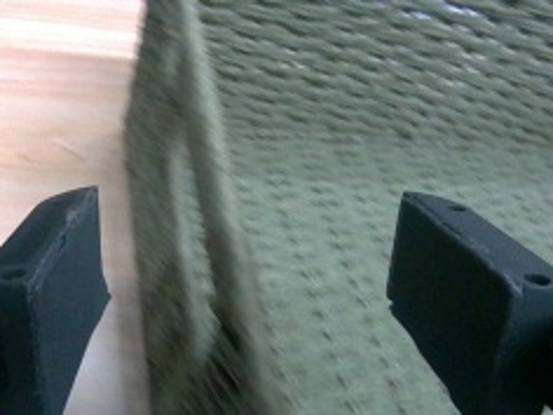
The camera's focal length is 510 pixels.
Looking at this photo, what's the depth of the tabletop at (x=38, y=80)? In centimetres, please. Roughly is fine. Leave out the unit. 28
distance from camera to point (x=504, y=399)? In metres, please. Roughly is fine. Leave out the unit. 0.08
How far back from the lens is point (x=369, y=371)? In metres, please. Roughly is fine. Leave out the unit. 0.24
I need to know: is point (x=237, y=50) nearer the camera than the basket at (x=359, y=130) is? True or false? true
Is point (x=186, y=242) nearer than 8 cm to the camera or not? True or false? false
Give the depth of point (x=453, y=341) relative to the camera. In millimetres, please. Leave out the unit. 91
